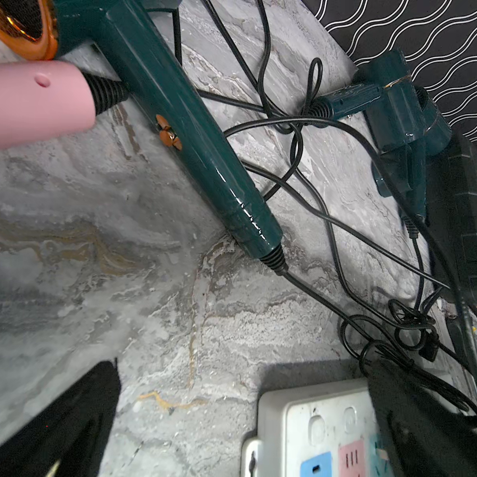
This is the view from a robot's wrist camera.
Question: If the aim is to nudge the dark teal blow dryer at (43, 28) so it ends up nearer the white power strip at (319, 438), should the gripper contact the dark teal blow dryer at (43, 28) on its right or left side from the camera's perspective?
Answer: Left.

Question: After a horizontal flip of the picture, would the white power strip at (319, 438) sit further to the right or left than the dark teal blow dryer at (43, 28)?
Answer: Left.

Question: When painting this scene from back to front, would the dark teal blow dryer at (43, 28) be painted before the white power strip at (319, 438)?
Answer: No.

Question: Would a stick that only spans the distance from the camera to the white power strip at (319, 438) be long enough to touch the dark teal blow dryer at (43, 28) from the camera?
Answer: Yes.

